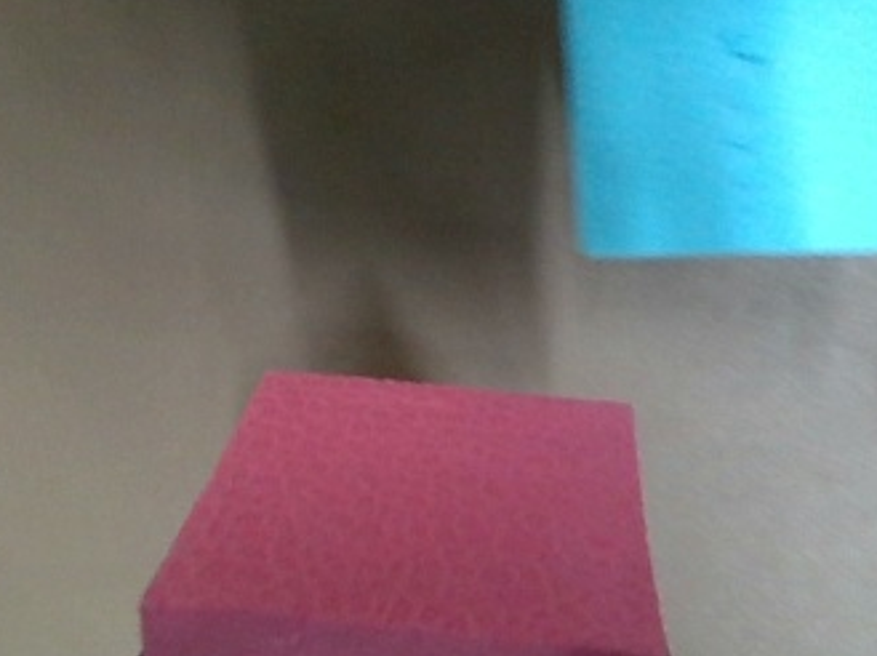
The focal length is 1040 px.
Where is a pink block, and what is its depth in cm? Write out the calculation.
Pixel: (409, 638)
Opposite edges: (145, 625), (659, 625)
Span in pixels = 659 − 145 = 514 px
Actual span ≈ 6.0 cm
Distance from the camera = focal length × actual span ÷ span in pixels = 1040 × 6.0 ÷ 514 = 12.1 cm
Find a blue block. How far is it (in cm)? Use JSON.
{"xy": [734, 52], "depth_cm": 18.5}
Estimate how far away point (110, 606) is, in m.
0.310
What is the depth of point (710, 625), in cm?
27.3
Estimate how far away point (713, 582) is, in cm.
27.0
